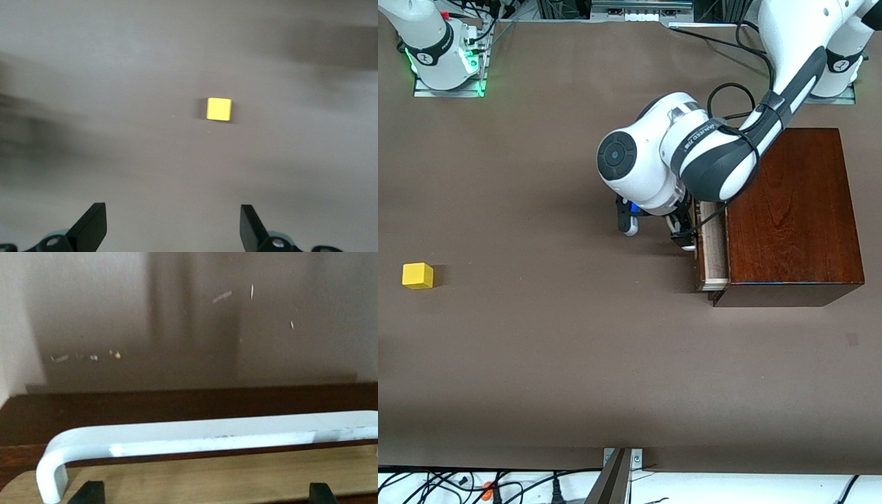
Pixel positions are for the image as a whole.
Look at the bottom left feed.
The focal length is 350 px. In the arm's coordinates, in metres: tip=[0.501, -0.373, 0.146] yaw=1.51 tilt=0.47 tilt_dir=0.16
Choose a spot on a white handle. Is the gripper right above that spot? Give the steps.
White handle: pixel (226, 438)
Where the gripper would land: (207, 492)
Offset right in the image ≈ 0.010 m
Offset up in the image ≈ 0.033 m
Image right, in the arm's axes = (cos(yaw), sin(yaw)) = (cos(1.51), sin(1.51)) = (0.061, 0.998)
Image up, in the arm's axes = (-sin(yaw), cos(yaw)) = (-0.998, 0.061)
Move = offset right × image right + offset up × image up = 0.010 × (0.061, 0.998) + 0.033 × (-0.998, 0.061) = (-0.032, 0.012) m
New position = tip + move = (0.501, -0.373) + (-0.032, 0.012) = (0.469, -0.361) m
Length of the move = √((-0.032)² + 0.012²) = 0.034 m
Lined up (within 0.02 m)? 0.034 ≥ 0.02, so no
